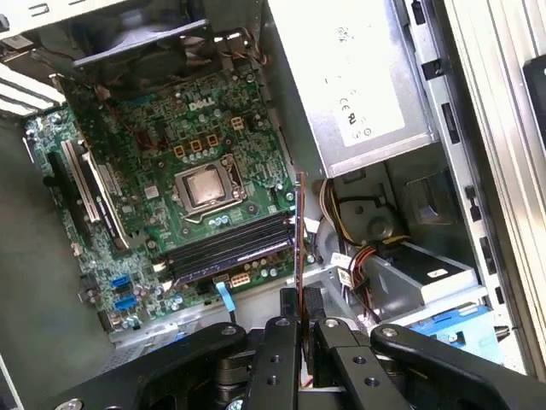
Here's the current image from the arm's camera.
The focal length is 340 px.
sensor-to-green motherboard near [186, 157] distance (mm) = 350
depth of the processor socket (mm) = 356
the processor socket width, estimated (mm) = 68
